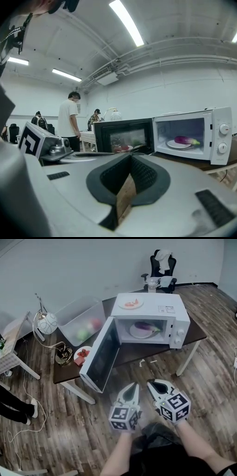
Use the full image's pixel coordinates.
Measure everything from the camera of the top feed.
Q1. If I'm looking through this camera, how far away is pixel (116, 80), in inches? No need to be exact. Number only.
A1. 124

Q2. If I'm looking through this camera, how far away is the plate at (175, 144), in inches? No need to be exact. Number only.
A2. 13

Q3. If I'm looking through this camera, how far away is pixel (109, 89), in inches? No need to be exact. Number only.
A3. 134

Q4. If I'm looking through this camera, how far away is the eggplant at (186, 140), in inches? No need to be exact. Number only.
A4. 11

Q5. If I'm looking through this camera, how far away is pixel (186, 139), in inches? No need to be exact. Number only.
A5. 11

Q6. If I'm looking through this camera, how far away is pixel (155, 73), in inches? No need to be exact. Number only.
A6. 83

